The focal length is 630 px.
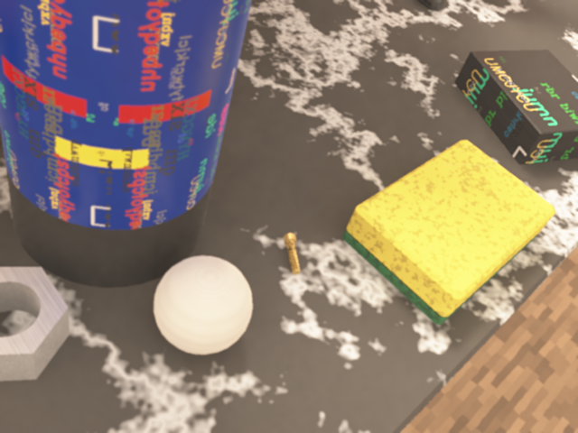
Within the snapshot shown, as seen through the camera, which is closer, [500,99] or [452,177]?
[452,177]

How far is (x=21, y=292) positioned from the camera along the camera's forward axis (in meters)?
0.250

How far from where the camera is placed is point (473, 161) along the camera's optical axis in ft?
1.171

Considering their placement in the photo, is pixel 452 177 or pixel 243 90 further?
pixel 243 90

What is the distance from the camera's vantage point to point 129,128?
8.31 inches

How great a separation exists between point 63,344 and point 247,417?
7.9 cm

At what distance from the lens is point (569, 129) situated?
0.398 metres

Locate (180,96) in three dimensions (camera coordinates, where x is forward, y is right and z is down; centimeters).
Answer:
(21.0, -3.6, -4.0)

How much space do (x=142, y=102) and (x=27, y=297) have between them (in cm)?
10.1

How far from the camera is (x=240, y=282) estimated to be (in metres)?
0.252

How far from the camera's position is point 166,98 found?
0.207 m

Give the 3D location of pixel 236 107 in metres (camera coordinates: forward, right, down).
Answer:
(0.379, -0.032, -0.065)

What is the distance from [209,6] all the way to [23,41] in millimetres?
58

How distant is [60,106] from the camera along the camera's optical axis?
20.5cm

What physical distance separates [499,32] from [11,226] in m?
0.414

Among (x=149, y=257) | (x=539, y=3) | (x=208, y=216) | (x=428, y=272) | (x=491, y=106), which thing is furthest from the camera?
(x=539, y=3)

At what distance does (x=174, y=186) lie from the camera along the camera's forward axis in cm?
24.4
